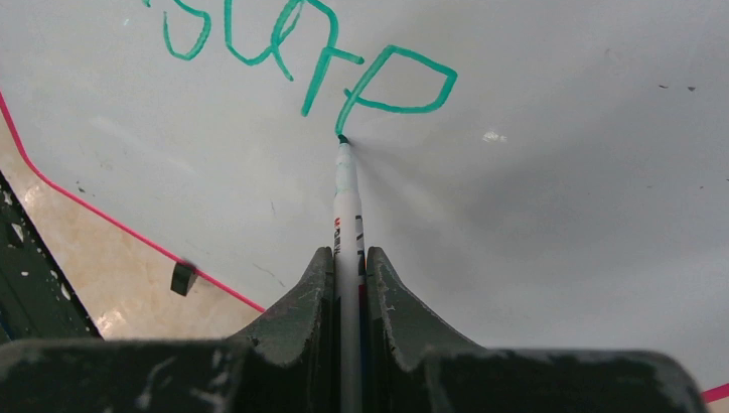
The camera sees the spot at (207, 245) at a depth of 294mm.
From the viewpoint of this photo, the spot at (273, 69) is 174mm away.
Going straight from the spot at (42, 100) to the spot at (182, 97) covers 124mm.
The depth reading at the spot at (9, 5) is 216mm.
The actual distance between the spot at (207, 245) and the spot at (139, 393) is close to 278mm.
